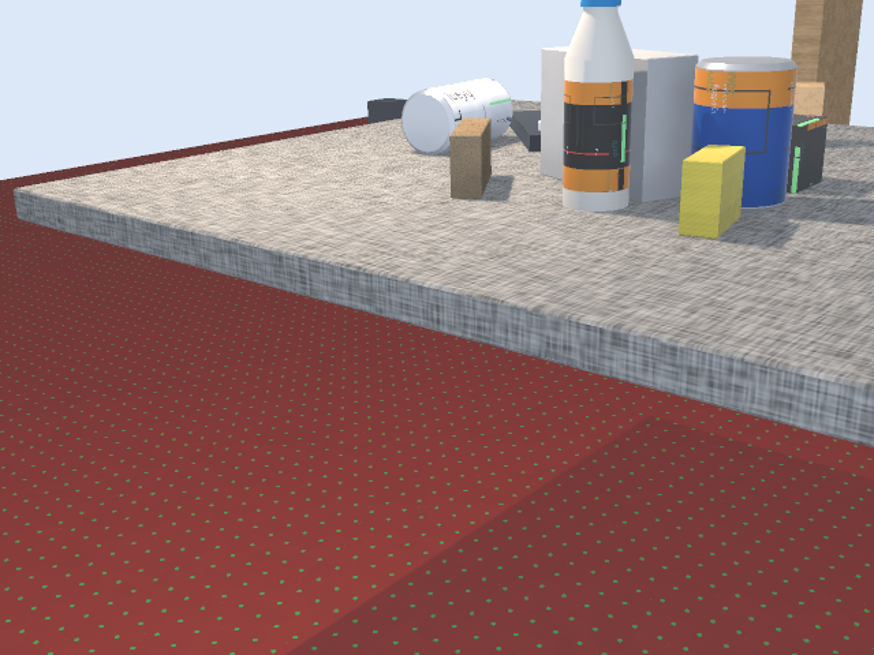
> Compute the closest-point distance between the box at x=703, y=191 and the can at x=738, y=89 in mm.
11
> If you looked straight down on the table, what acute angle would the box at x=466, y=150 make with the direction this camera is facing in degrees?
8
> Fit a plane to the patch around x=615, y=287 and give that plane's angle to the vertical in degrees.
90
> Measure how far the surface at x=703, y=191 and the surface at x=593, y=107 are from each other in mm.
119
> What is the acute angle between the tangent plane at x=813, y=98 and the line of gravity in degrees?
0
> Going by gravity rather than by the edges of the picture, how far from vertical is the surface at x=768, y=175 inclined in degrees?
0
